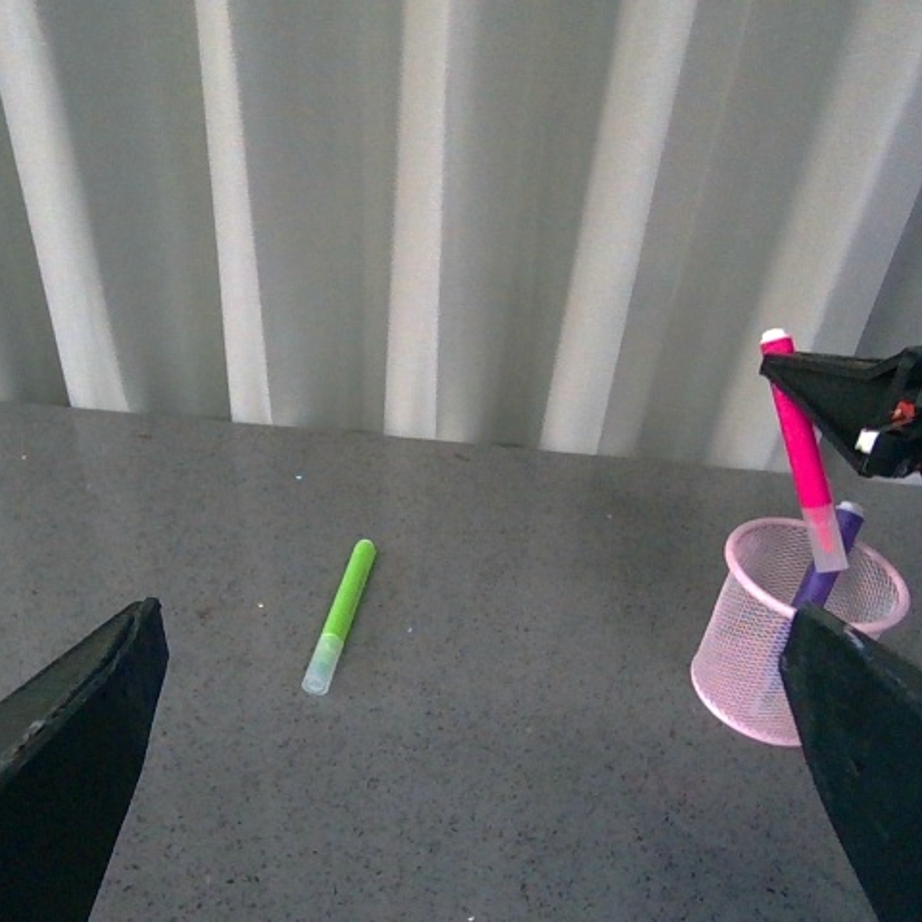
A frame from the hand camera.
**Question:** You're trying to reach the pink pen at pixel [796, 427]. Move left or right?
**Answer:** right

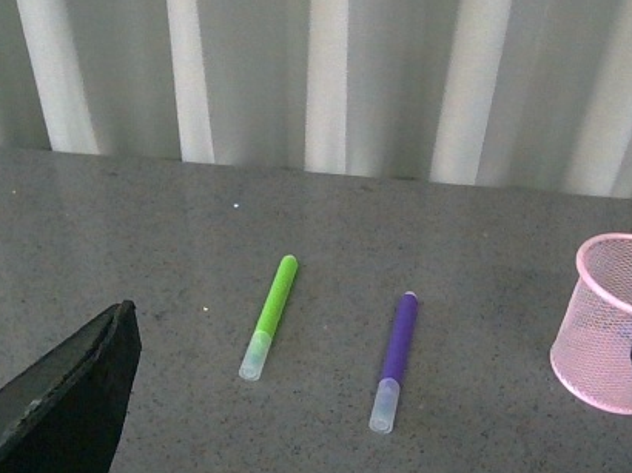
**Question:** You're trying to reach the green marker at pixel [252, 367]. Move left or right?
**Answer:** left

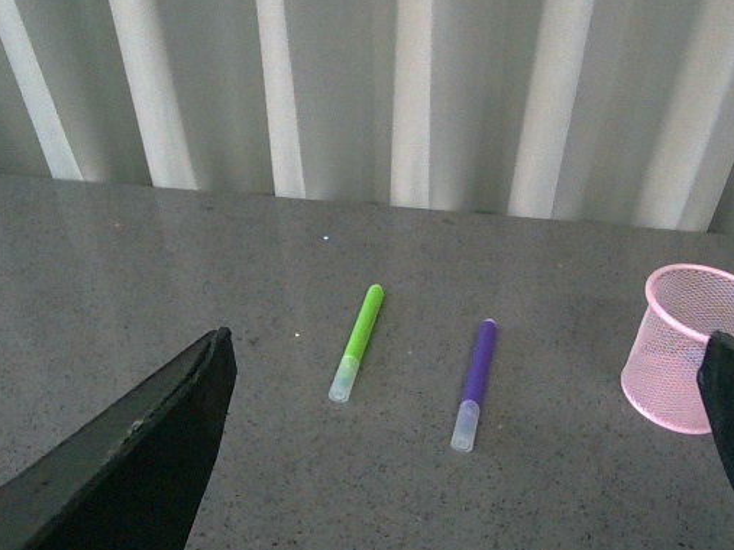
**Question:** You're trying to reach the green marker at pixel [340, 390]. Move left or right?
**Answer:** left

